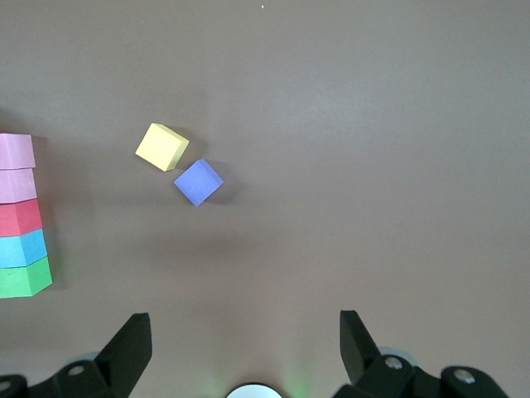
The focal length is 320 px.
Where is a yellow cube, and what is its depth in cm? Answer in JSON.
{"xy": [162, 147], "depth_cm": 55.8}
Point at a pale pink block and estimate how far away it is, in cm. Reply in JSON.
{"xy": [17, 182], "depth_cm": 58.7}
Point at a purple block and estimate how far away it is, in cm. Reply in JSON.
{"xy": [15, 145], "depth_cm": 57.4}
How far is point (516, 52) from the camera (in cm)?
58.9
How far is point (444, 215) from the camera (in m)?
0.642
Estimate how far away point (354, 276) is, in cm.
66.5
